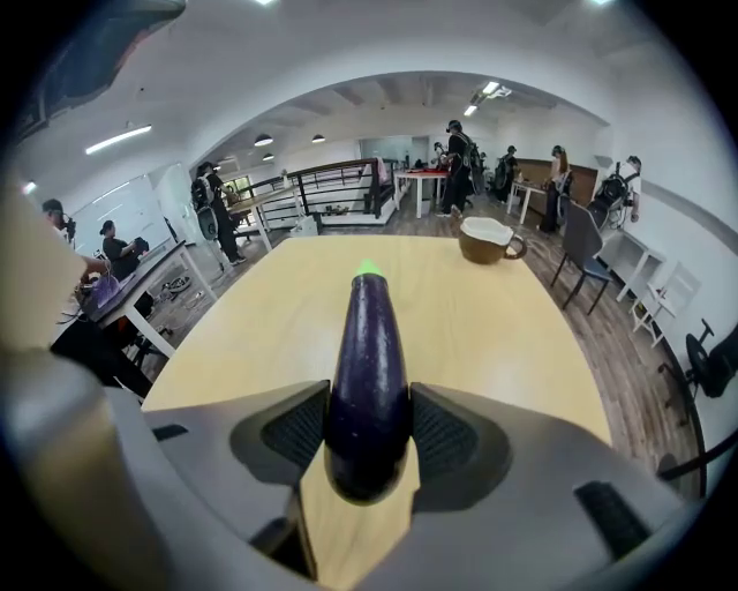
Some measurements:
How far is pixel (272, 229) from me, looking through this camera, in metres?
About 3.27 m.
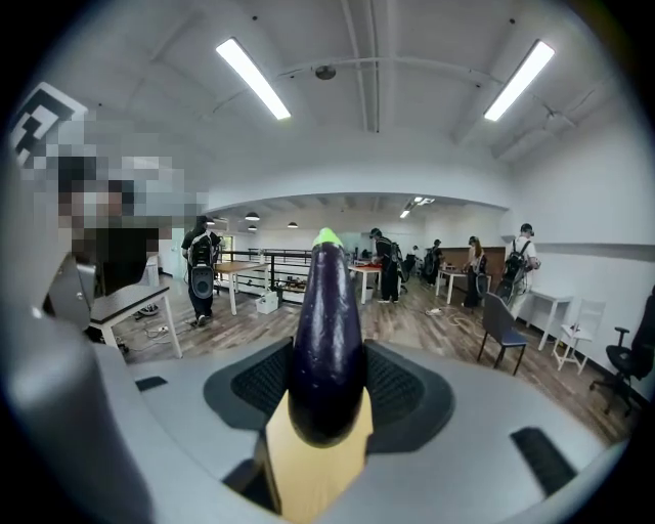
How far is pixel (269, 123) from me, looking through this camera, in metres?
About 2.40 m.
